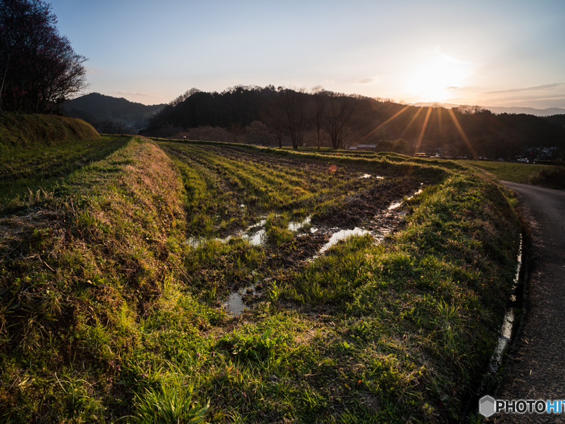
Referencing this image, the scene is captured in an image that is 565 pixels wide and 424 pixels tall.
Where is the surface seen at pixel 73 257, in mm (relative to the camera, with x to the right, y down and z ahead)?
(-2680, 584, 2814)

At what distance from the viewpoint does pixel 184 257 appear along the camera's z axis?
5.51 metres

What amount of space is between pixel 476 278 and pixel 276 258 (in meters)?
4.14

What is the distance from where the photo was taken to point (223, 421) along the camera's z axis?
228 centimetres

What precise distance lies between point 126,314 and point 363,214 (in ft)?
26.0

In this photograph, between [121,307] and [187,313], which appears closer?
[121,307]

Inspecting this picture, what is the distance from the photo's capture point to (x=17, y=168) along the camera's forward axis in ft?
32.5

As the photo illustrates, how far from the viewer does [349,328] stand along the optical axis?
11.5 feet

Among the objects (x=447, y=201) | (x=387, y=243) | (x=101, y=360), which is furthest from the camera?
(x=447, y=201)

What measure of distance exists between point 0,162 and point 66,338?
48.2 feet

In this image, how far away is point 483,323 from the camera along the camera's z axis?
13.1 ft

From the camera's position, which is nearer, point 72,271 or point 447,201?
point 72,271

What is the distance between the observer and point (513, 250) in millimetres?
6756

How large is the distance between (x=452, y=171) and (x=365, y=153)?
17.4 meters

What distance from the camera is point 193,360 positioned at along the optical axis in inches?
110

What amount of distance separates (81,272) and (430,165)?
72.9 ft

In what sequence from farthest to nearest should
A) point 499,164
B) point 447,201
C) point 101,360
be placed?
point 499,164
point 447,201
point 101,360

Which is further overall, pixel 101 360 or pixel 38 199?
pixel 38 199

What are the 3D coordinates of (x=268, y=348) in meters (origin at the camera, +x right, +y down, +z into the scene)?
(-0.20, 1.81, 3.07)

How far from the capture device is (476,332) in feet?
12.1

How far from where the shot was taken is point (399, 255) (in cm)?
535

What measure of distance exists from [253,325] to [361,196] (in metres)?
8.72

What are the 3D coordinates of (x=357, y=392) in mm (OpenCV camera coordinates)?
(817, 1996, 2621)
